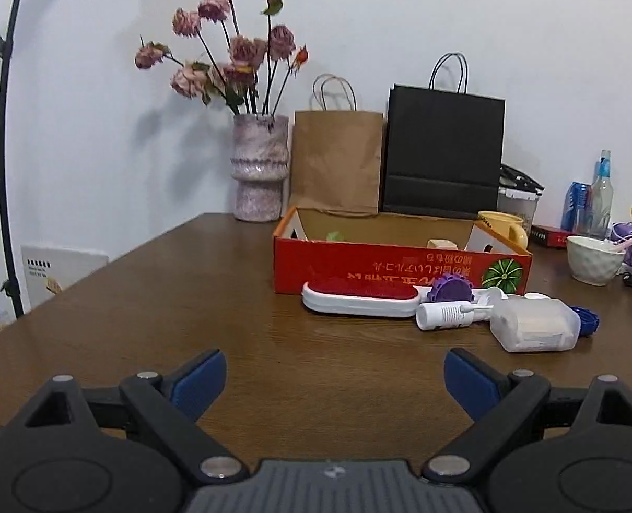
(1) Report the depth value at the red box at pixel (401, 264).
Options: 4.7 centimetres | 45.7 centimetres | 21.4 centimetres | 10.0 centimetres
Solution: 45.7 centimetres
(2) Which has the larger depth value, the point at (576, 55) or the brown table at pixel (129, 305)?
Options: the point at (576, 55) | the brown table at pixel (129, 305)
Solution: the point at (576, 55)
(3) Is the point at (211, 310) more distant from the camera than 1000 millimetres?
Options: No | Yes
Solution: No
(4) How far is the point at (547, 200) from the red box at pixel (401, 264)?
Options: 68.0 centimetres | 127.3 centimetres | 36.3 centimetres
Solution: 68.0 centimetres
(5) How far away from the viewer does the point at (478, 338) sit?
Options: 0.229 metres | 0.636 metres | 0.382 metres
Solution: 0.382 metres
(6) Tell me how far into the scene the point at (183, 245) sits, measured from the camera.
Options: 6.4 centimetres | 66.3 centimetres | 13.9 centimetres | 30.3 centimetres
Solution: 66.3 centimetres
